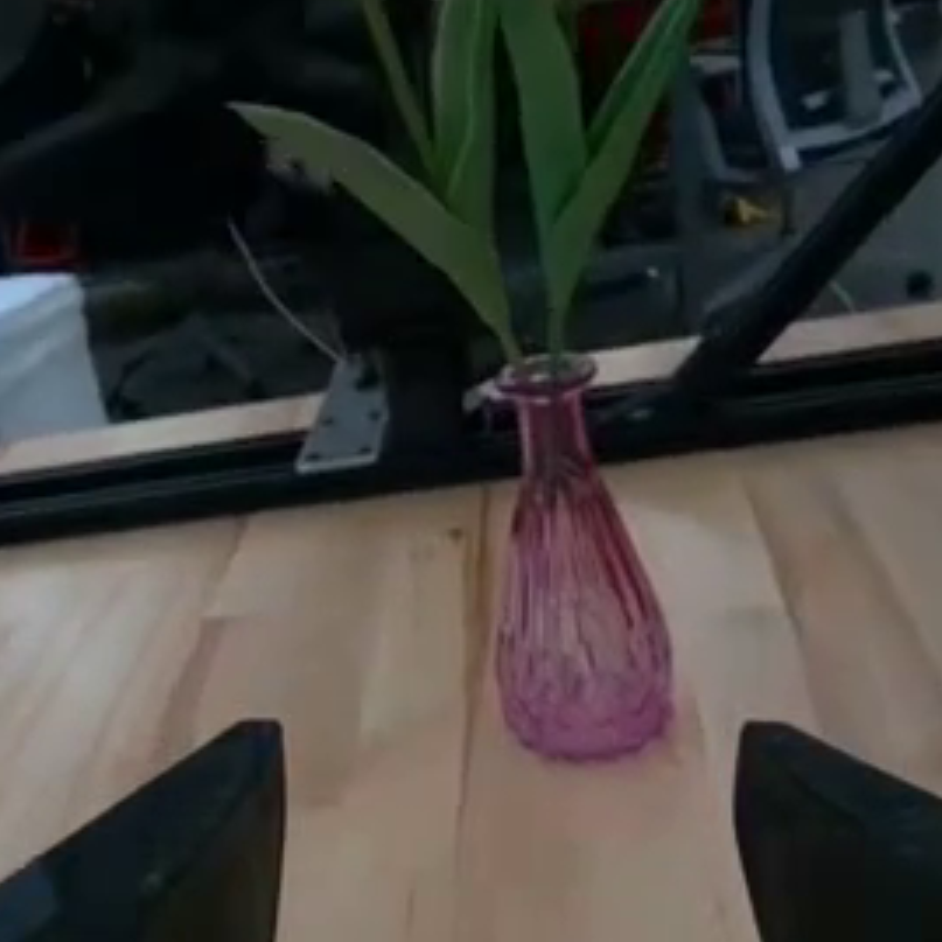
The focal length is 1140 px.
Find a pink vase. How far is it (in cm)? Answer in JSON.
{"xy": [583, 649], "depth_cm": 40.7}
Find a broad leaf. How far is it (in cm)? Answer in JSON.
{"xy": [544, 71], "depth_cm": 29.5}
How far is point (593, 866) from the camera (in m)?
0.381
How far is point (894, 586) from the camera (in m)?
0.487
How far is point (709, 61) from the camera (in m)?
2.598
